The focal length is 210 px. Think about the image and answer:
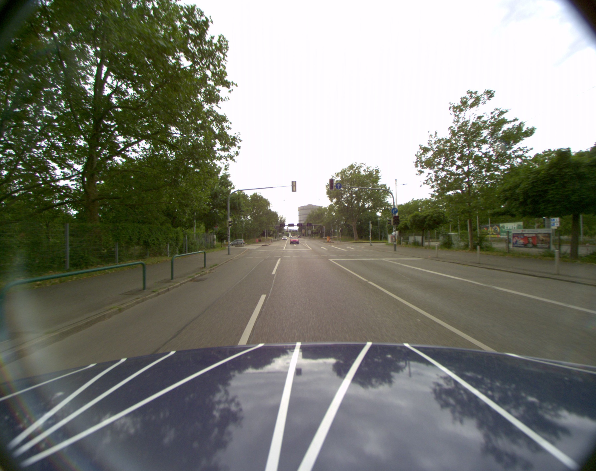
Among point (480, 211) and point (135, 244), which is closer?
point (135, 244)

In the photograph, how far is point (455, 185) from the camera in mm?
15161

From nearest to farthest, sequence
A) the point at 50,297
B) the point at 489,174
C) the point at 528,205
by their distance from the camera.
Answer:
the point at 50,297 < the point at 528,205 < the point at 489,174

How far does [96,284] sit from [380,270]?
453 inches

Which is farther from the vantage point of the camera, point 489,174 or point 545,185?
point 489,174

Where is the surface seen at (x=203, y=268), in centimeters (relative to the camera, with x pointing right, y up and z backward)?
(-510, -162, -1116)

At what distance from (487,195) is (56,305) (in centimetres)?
2170

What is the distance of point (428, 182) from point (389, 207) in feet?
69.7

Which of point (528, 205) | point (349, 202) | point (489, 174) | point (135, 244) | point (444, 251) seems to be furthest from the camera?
point (349, 202)

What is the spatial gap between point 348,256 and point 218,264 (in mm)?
10025

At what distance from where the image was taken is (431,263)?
1295 cm

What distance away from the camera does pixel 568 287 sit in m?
6.71

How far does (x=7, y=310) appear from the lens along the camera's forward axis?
4823mm

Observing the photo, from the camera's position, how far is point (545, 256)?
462 inches

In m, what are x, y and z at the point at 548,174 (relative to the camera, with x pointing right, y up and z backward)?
(11.23, 2.86, -9.42)

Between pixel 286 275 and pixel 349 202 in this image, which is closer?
pixel 286 275

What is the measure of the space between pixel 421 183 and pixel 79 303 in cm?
2156

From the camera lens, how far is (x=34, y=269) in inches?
292

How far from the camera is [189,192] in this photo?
14.9 m

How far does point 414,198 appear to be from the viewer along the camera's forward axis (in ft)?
251

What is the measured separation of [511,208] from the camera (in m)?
11.5

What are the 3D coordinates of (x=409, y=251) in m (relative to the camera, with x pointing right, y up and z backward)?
(10.21, -1.30, -19.33)

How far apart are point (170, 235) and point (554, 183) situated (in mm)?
21913
